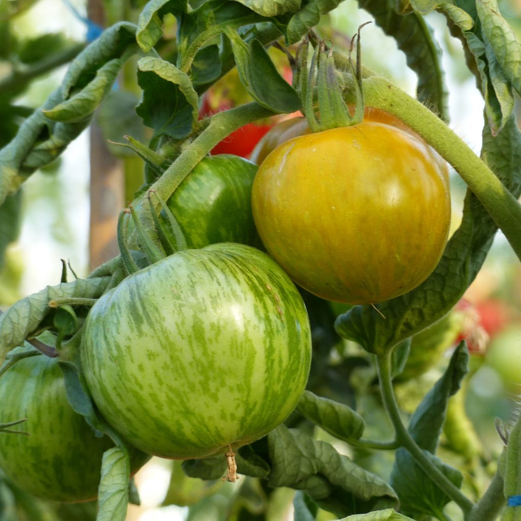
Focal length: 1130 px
### Teleop here, how wide is the ripening tomato at <353, 211> so I can set the jaws, in m?
0.062

### what depth is the small green leaflet at <262, 75> at
Use m.
0.367

### How wide does the hand have to open to take the green striped tomato at <198, 351>, in m?
0.067

### From this photo, how wide is the green stem at <409, 438>, in m?
0.005

### What's nearer the camera in this picture, the green striped tomato at <198, 351> or the green stem at <409, 438>?
green striped tomato

### What's the depth of the ripening tomato at <353, 211> in this frame, in m?
0.342

